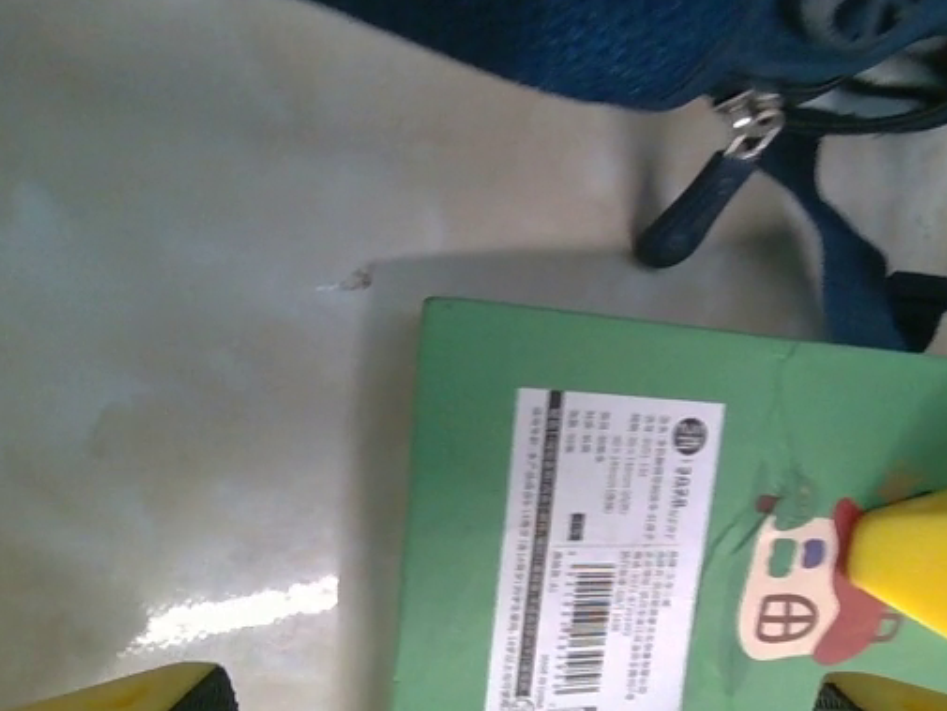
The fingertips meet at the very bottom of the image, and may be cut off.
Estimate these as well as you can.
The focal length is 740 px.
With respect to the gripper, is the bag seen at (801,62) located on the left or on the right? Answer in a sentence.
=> I'm going with right.
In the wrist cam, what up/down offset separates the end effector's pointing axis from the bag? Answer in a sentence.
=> The bag is 2.9 in up.
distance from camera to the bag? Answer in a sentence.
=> I'd estimate 4.8 in.
